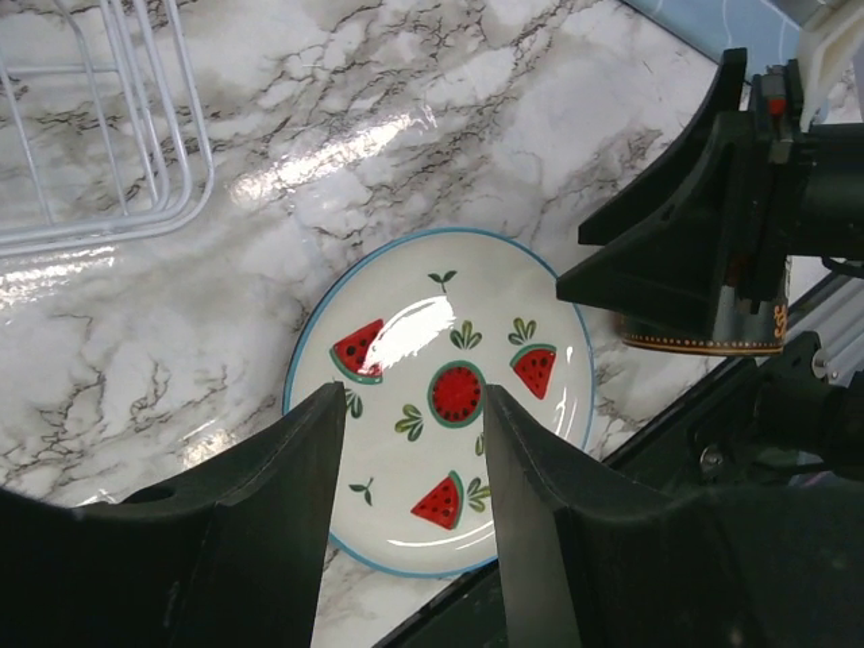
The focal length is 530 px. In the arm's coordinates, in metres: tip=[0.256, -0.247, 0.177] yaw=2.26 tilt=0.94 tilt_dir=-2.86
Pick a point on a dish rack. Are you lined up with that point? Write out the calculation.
Dish rack: pixel (105, 162)
Spot straight below the gripper: (297, 358)
Offset right in the image ≈ -0.083 m
Offset up in the image ≈ 0.094 m
Image right, in the arm's axes = (cos(yaw), sin(yaw)) = (cos(2.26), sin(2.26)) = (-0.636, 0.772)
Image up, in the arm's axes = (-sin(yaw), cos(yaw)) = (-0.772, -0.636)
Move = offset right * image right + offset up * image up = -0.083 * (-0.636, 0.772) + 0.094 * (-0.772, -0.636) = (-0.020, -0.124) m
Goal = tip + move = (0.256, -0.247) + (-0.020, -0.124) = (0.236, -0.371) m
Length of the move = sqrt((-0.020)^2 + (-0.124)^2) = 0.126 m
Lined up (within 0.02 m)? 0.126 >= 0.02, so no
